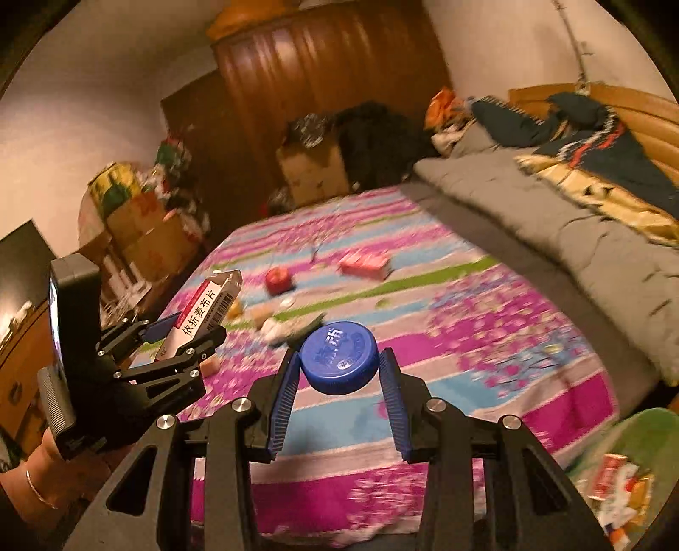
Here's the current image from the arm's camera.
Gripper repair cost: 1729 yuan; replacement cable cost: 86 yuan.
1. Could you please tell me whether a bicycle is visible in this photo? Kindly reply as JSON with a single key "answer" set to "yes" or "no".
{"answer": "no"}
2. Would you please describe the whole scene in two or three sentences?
A cluttered room is seen from behind black gripper jaws, with a round blue object between them and a second black gripper holding a small box on the left. A surface with a colourful striped and floral cover fills the middle, with several small items scattered on it. Cardboard boxes and large brown wooden furniture stand at the back, and grey bedding with dark and yellow fabrics lies on the right.
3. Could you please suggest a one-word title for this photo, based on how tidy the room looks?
Clutter
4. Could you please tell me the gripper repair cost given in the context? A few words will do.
1729 yuan
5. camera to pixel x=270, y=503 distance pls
0.232 metres
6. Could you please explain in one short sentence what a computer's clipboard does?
It temporarily holds copied or cut data so that it can be pasted elsewhere.
